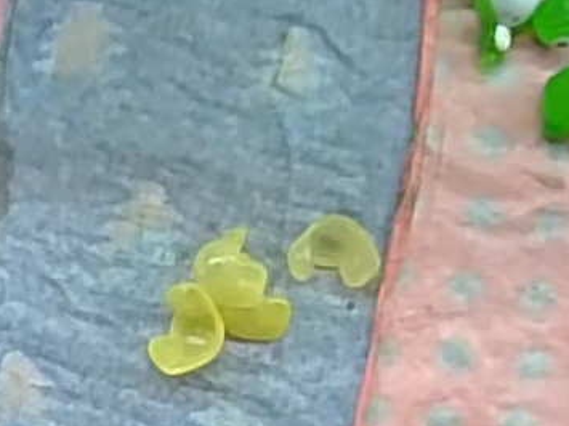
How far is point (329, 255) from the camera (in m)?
0.279
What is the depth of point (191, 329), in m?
0.278
